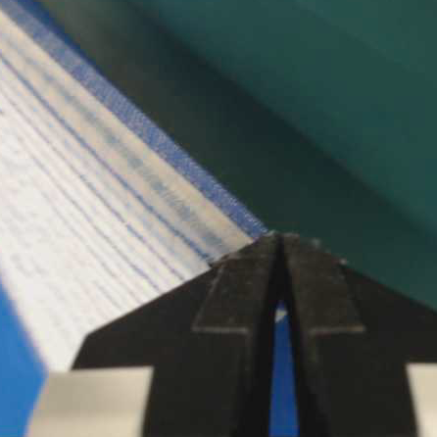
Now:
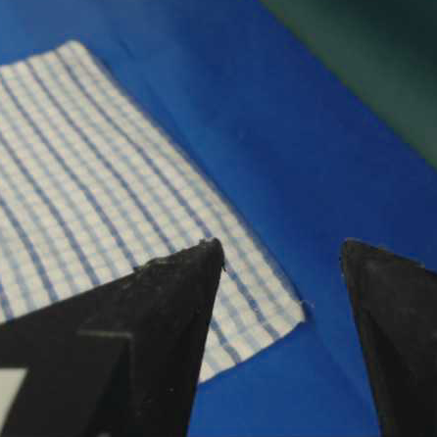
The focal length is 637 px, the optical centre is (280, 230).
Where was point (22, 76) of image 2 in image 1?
out of view
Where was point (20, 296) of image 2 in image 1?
out of view
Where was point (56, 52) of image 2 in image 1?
out of view
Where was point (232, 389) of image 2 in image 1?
out of view
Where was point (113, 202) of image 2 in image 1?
out of view
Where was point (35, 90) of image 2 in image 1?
out of view
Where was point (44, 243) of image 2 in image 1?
out of view
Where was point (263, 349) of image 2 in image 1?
out of view
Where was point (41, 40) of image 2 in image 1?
out of view
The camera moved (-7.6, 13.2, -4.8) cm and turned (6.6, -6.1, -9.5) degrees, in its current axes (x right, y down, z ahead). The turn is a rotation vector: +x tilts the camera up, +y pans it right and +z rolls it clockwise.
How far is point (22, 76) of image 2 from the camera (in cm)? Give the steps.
Same point in image 1: out of view, so can't triangulate
Depth by eye ≈ 55.6 cm
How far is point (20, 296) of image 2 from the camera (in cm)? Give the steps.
Same point in image 1: out of view, so can't triangulate
Depth by eye ≈ 39.5 cm
